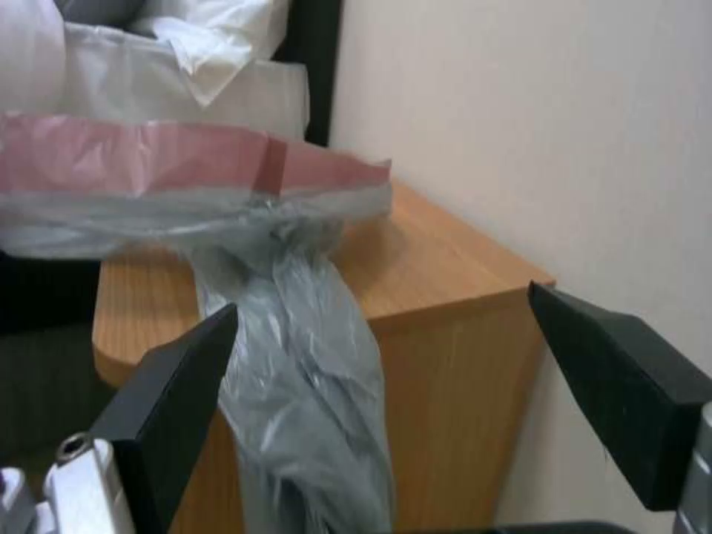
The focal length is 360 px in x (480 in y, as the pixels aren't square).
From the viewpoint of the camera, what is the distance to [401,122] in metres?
0.524

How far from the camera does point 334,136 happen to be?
0.699 m

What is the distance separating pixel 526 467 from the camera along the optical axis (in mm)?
381

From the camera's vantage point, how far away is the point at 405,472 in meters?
0.308

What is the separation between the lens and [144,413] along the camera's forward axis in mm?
75

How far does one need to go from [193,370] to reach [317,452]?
7.7 cm

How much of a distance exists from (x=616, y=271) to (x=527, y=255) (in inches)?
3.19

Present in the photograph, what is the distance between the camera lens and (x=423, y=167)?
0.490 m

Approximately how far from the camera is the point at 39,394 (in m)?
0.587

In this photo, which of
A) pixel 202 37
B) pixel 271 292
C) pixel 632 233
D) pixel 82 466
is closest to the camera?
pixel 82 466

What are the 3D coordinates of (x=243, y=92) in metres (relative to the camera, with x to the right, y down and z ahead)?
(-0.183, -0.218, 0.588)

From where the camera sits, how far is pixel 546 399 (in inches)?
14.05

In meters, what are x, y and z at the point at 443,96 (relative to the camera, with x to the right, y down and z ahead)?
(0.111, -0.164, 0.452)

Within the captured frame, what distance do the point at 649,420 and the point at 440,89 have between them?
0.430m

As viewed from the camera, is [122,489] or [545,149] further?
[545,149]

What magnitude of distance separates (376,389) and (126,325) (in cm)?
12.6

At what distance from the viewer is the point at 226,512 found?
22.2 cm

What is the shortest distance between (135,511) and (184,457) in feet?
0.048

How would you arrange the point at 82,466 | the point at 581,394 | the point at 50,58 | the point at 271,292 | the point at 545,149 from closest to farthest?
the point at 82,466
the point at 581,394
the point at 271,292
the point at 545,149
the point at 50,58

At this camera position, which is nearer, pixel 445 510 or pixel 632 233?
pixel 632 233

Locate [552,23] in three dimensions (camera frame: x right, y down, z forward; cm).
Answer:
(18.3, -17.2, 33.1)

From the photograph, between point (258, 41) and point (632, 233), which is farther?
point (258, 41)

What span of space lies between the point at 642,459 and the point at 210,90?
60.7 cm
